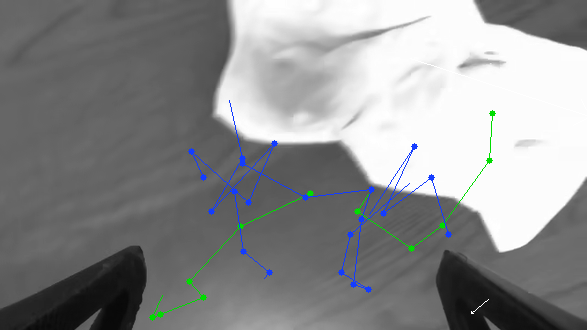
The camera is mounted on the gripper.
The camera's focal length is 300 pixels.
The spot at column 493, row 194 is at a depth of 0.305 metres.
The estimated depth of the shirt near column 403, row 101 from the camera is 0.298 metres.
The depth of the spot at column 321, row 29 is 0.319 metres.
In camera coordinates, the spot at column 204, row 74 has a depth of 0.346 metres.
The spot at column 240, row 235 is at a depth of 0.310 metres.
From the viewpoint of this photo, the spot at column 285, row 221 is 0.310 metres away.
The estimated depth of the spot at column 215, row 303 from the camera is 0.298 metres.
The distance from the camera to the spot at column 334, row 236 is 0.305 metres.
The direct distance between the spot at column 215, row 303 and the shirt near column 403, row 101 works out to 0.277 metres.
